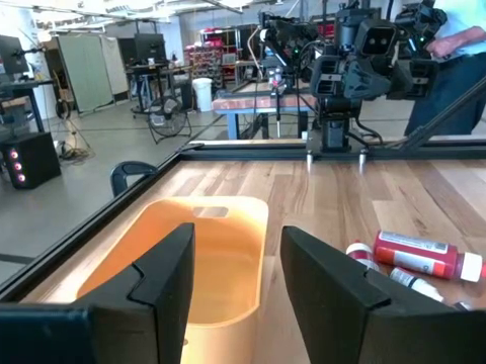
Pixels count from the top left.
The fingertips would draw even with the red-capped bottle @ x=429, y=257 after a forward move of 0.197 m.
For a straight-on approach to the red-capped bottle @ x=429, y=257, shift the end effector 0.212 m right and 0.129 m down.
